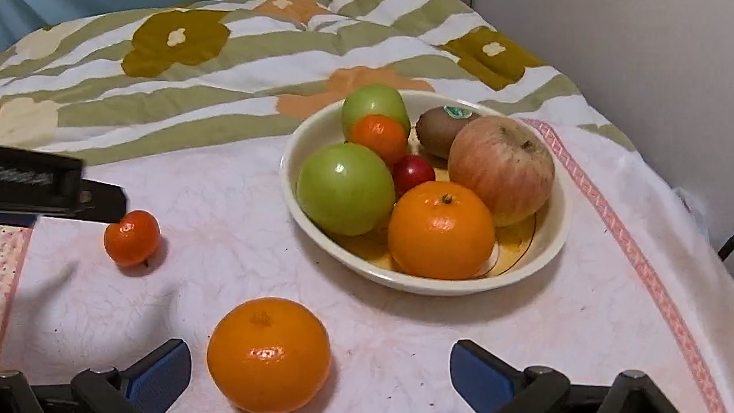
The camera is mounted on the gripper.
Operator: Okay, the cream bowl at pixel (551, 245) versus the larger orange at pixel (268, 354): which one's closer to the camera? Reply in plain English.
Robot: Between the larger orange at pixel (268, 354) and the cream bowl at pixel (551, 245), the nearer to the camera turns out to be the larger orange.
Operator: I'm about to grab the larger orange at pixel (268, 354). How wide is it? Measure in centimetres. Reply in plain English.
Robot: To grasp the larger orange at pixel (268, 354), the gripper must open about 5.7 cm.
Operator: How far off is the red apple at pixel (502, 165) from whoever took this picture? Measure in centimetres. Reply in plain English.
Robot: Seen from the camera, the red apple at pixel (502, 165) lies at a depth of 23.2 cm.
